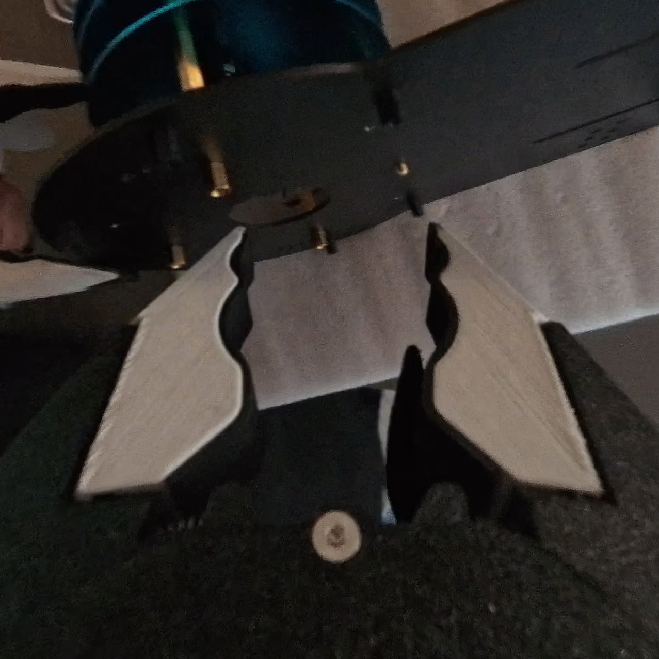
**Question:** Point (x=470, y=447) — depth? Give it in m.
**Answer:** about 0.069 metres

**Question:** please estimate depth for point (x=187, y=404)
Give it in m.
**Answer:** about 0.076 metres

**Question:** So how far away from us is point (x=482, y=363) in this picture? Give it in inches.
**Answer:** about 3.2 inches

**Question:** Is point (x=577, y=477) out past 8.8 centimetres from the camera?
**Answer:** nope

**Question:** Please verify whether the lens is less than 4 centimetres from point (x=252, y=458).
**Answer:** nope

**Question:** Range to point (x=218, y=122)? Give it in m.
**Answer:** about 0.093 metres

